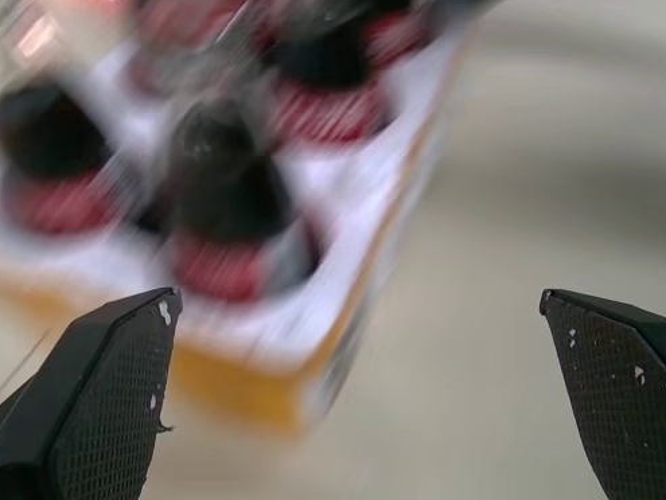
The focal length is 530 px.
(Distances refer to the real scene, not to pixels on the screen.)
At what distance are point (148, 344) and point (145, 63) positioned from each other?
188 mm

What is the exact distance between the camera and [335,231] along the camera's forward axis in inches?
7.08

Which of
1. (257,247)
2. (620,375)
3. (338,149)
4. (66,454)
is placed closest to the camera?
(66,454)

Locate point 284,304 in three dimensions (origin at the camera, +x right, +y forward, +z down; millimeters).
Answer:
(-15, 162, 17)

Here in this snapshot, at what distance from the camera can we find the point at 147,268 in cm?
17.2

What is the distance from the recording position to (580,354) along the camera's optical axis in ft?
0.292

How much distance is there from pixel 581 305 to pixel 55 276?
160mm

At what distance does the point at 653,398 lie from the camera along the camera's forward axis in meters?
0.071

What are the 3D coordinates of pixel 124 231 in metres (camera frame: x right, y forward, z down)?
(-0.073, 0.183, -0.006)

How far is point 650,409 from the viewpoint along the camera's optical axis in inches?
2.83

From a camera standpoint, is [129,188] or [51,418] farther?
[129,188]

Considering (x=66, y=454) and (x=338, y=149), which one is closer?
(x=66, y=454)

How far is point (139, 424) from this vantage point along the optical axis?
0.079 m

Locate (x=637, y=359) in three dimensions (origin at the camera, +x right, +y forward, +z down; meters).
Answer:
(0.043, 0.075, 0.015)

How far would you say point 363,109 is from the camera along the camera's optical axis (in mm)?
210

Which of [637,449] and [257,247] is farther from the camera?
[257,247]

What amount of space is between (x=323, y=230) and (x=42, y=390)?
0.124 meters

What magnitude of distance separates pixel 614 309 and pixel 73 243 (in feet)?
0.548

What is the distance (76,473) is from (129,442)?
0.016 metres

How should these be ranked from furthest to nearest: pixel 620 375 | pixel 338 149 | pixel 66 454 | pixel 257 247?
pixel 338 149, pixel 257 247, pixel 620 375, pixel 66 454

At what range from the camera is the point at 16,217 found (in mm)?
185

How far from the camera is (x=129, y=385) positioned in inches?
2.98

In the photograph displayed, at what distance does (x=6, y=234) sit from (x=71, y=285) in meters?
0.037
